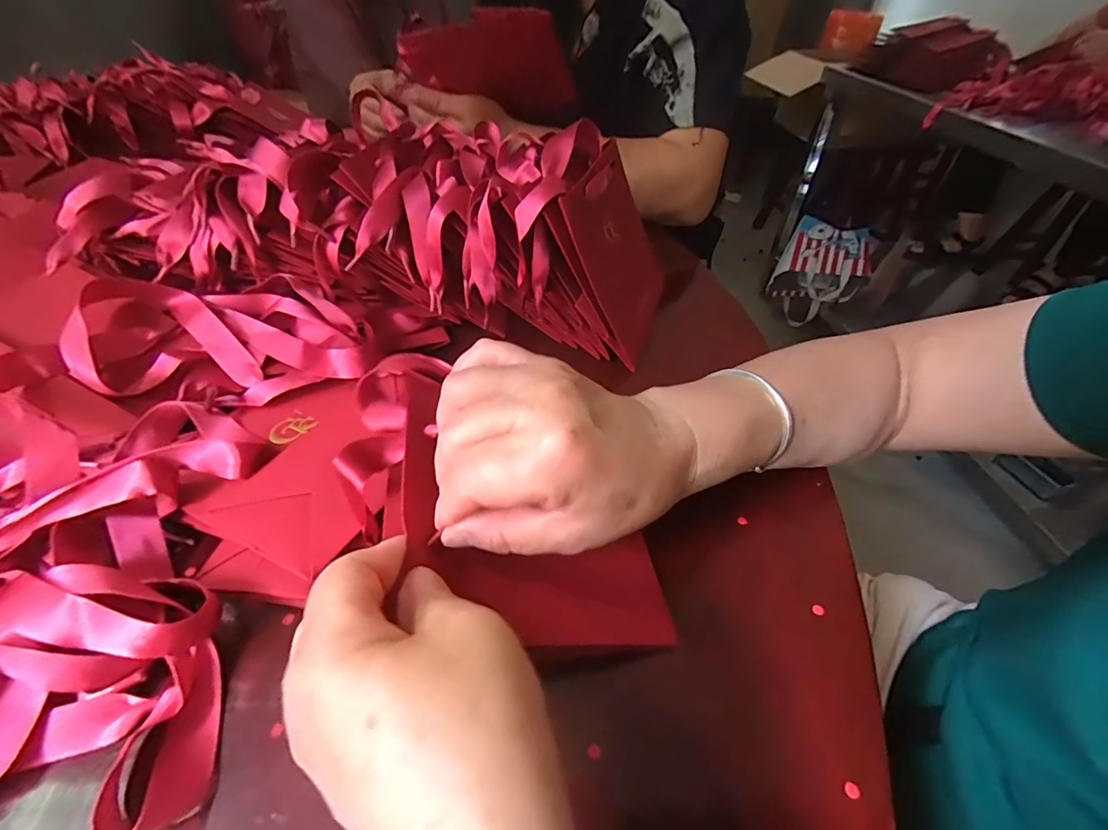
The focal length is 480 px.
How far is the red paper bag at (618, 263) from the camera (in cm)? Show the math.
Edges: (590, 128), (634, 369)
Actual size ~ 20.0 cm
Size in the image = sqrt((634 - 590)**2 + (369 - 128)**2) = 245 px
Distance = focal length * actual size / size in the image = 480 * 20.0 / 245 = 39.2 cm
